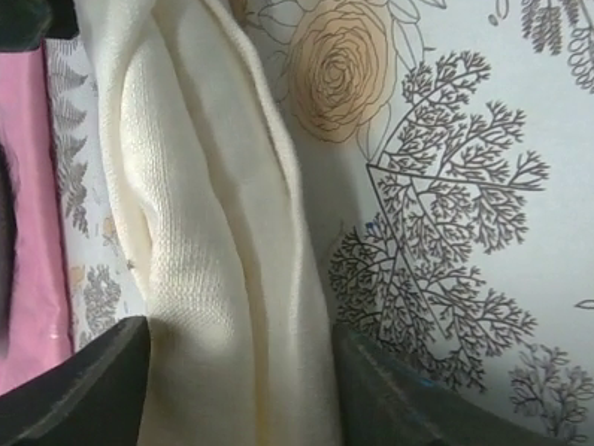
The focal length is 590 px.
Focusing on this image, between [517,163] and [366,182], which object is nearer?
[517,163]

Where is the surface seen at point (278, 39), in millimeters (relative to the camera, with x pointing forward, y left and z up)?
(184, 6, 56)

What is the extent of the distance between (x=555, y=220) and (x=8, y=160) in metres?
0.35

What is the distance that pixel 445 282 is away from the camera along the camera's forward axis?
5.67 inches

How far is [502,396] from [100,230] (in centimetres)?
21.9

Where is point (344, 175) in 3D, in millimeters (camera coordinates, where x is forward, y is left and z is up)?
(167, -13, 13)

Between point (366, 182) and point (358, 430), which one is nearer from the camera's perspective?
point (358, 430)

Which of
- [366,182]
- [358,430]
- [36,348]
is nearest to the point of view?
[358,430]

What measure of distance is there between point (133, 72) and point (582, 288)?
4.38 inches

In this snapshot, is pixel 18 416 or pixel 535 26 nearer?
pixel 18 416

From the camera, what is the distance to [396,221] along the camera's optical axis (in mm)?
154

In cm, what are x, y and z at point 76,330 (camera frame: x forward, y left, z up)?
(32.9, 12.9, -6.3)

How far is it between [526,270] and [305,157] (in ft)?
0.24

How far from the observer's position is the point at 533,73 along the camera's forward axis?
0.13 m

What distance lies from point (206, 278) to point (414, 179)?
57mm

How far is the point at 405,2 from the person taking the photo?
5.86 inches

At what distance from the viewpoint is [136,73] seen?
0.467ft

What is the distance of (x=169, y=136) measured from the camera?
0.14 m

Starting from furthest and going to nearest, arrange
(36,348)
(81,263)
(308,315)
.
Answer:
(36,348) > (81,263) > (308,315)

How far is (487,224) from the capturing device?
0.14m

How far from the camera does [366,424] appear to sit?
11.0cm

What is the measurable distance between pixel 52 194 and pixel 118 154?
0.21 meters

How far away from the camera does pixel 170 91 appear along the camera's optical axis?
144 mm
